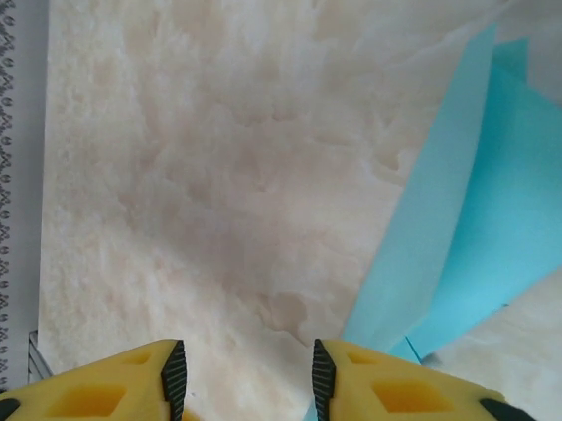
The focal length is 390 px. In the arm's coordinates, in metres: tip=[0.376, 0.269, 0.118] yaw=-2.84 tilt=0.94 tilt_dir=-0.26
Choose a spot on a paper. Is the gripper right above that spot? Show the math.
Paper: at (476, 233)
Spot straight below the gripper: (442, 291)
Error right in the picture ~ 0.013 m
Error up in the picture ~ 0.025 m
Picture right, in the arm's axes = (cos(yaw), sin(yaw)) = (cos(-2.84), sin(-2.84)) = (-0.955, -0.297)
Picture up, in the arm's axes = (-sin(yaw), cos(yaw)) = (0.297, -0.955)
Move = error right * picture right + error up * picture up = 0.013 * (-0.955, -0.297) + 0.025 * (0.297, -0.955) = (-0.005, -0.028) m
New position = tip + move = (0.376, 0.269) + (-0.005, -0.028) = (0.371, 0.241) m
Distance to move = sqrt((-0.005)**2 + (-0.028)**2) = 0.028 m
Lined up (within 0.02 m)? 0.028 >= 0.02, so no
